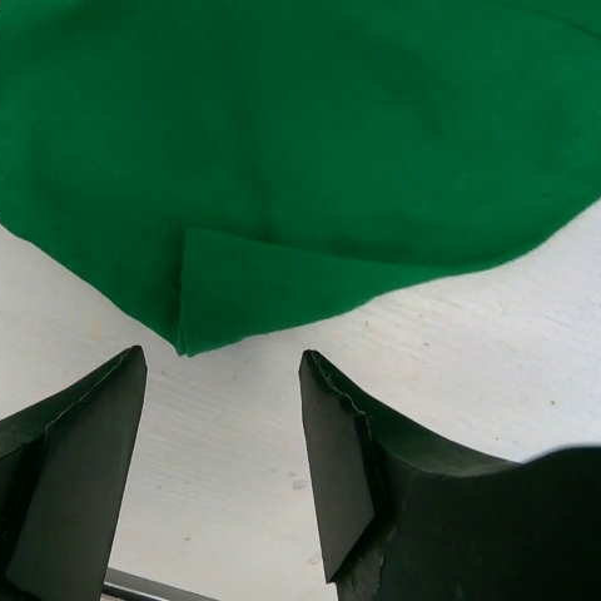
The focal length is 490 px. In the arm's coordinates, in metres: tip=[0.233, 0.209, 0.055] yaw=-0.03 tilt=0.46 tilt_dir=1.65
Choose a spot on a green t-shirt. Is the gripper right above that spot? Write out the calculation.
Green t-shirt: at (248, 168)
Going straight down, the gripper lands at: (229, 316)
Error right in the image: about 0.005 m
Error up in the image: about 0.051 m
Image right, in the arm's axes = (cos(yaw), sin(yaw)) = (cos(-0.03), sin(-0.03)) = (1.000, -0.030)
Image up, in the arm's axes = (-sin(yaw), cos(yaw)) = (0.030, 1.000)
Move = error right * image right + error up * image up = 0.005 * (1.000, -0.030) + 0.051 * (0.030, 1.000) = (0.007, 0.051) m
Goal = tip + move = (0.233, 0.209) + (0.007, 0.051) = (0.240, 0.260) m
Distance to move = sqrt(0.007^2 + 0.051^2) = 0.051 m
Lined up (within 0.02 m)? 0.051 >= 0.02, so no
